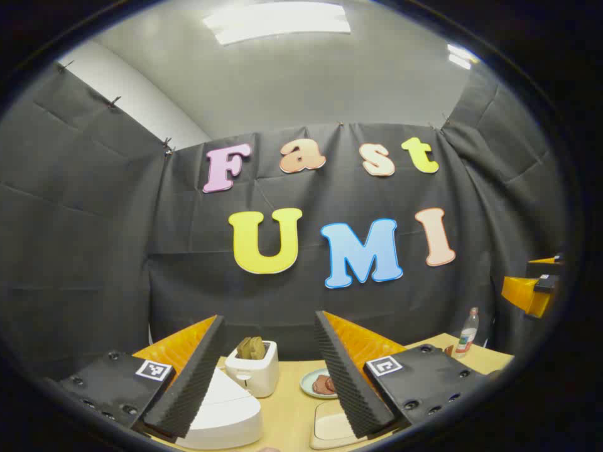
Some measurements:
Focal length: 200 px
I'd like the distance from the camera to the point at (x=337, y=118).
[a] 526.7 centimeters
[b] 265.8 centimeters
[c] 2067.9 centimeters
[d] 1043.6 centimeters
[b] 265.8 centimeters
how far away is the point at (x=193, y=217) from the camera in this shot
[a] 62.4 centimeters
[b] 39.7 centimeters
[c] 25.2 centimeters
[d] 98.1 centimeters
[d] 98.1 centimeters
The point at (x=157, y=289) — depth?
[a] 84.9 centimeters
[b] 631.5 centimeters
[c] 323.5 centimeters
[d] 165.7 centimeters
[a] 84.9 centimeters
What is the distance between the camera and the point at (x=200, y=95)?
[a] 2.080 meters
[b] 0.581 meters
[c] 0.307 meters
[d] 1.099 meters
[a] 2.080 meters
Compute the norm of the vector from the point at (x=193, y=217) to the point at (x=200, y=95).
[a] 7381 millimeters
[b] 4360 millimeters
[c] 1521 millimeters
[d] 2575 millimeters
[d] 2575 millimeters
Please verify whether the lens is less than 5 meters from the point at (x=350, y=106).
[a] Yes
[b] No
[a] Yes
